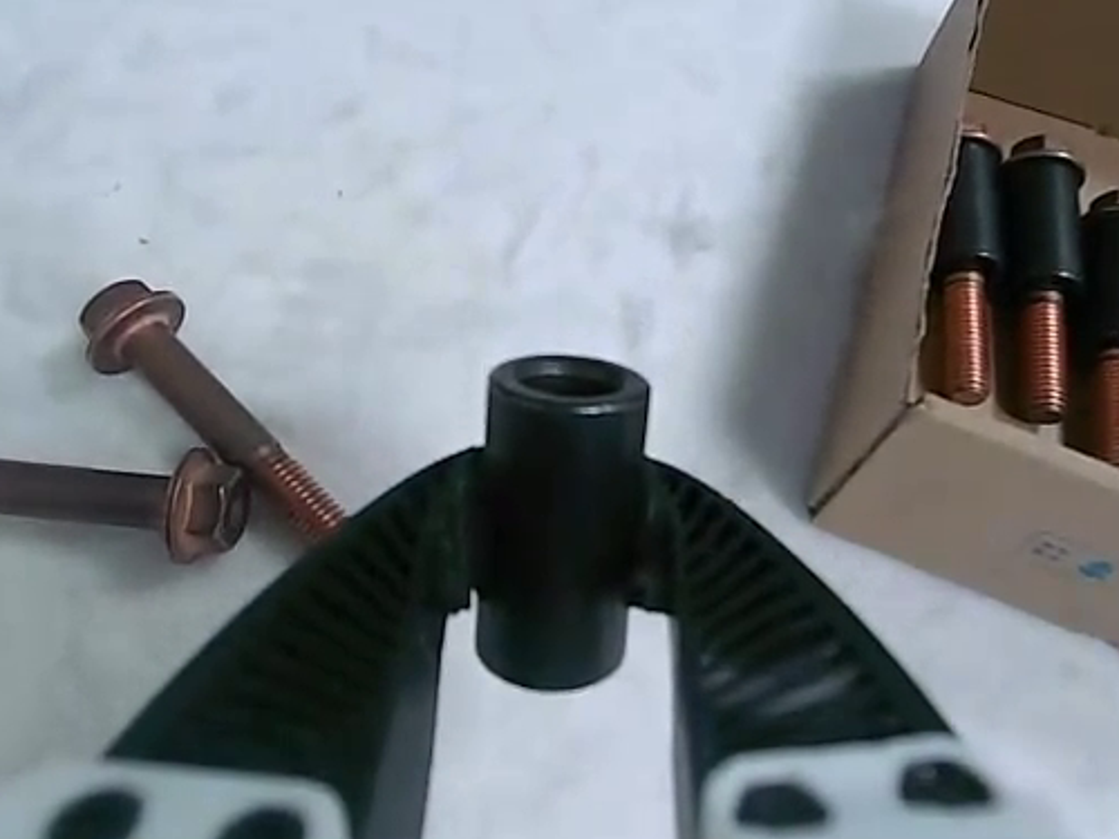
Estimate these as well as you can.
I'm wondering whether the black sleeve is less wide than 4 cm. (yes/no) Yes
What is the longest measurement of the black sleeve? About 4.2 cm.
